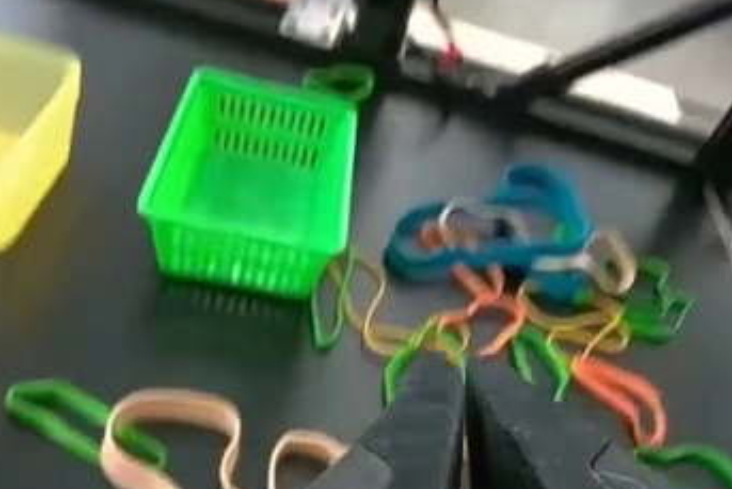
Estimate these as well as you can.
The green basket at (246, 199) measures 4.5 in across.
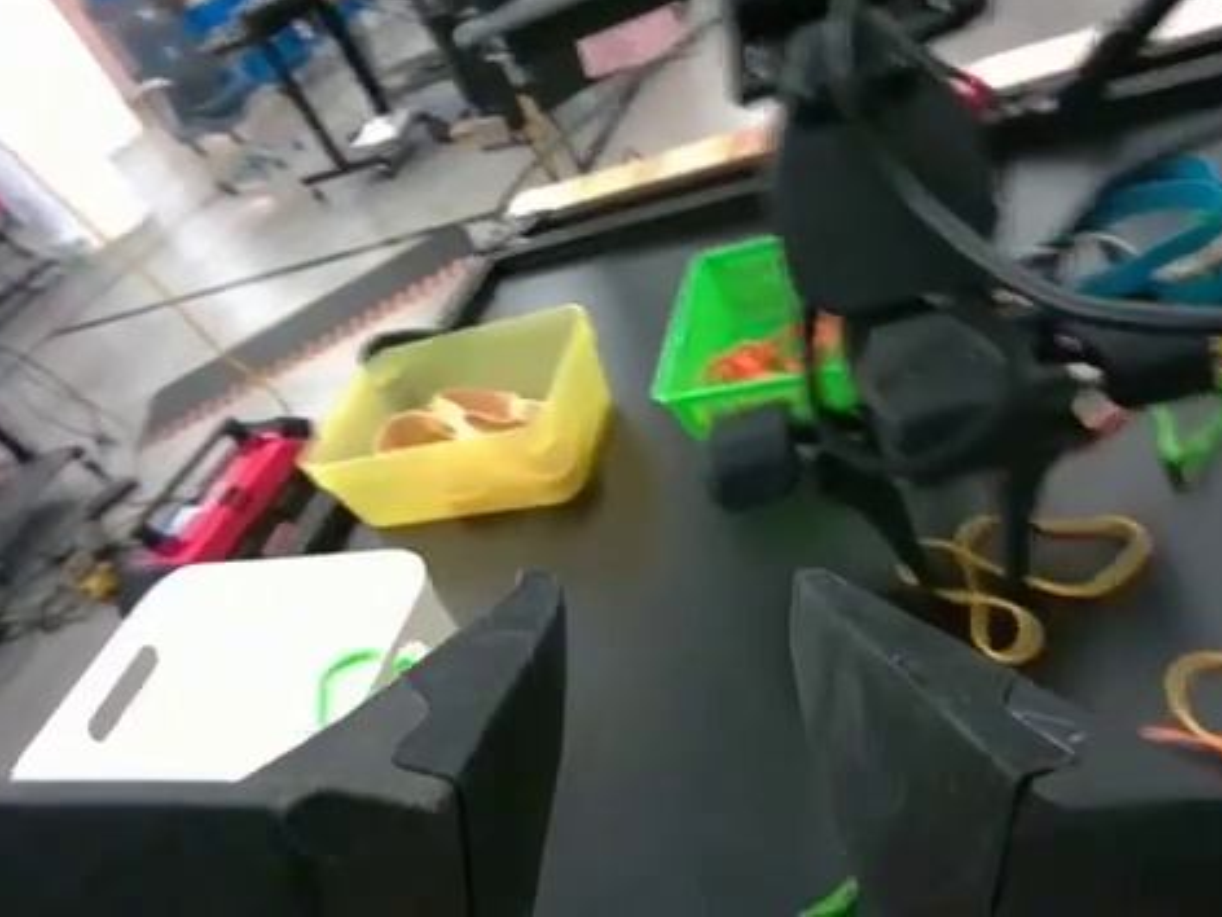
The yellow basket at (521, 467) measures 8.2 in across.
